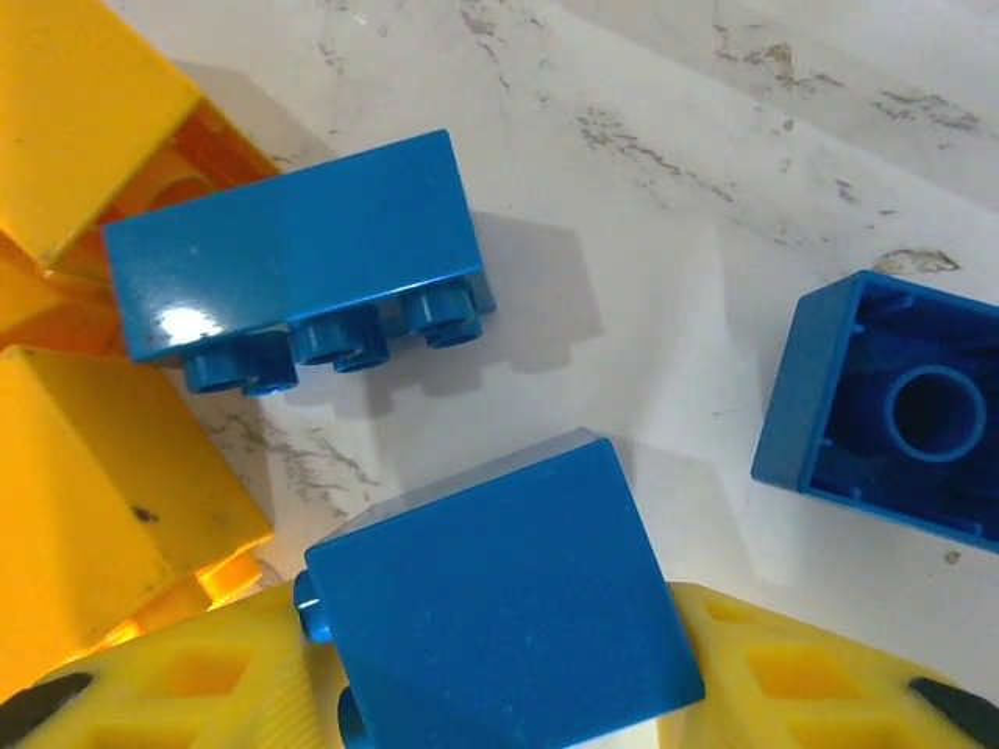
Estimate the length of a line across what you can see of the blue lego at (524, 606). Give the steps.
Physical size ≈ 3.8 cm
Opposite edges: (348, 673), (655, 558)
Size in the image = √((655 − 348)² + (673 − 558)²) = 328 px
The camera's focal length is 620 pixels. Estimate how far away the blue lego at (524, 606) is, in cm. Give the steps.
Distance from the camera = focal length × physical size / size in the image = 620 × 3.8 / 328 = 7.2 cm
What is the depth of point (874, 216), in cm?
10.6
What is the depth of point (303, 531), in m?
0.108
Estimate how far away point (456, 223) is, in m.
0.077
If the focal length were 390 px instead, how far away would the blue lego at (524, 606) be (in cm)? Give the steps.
Distance from the camera = focal length × physical size / size in the image = 390 × 3.8 / 328 = 4.5 cm
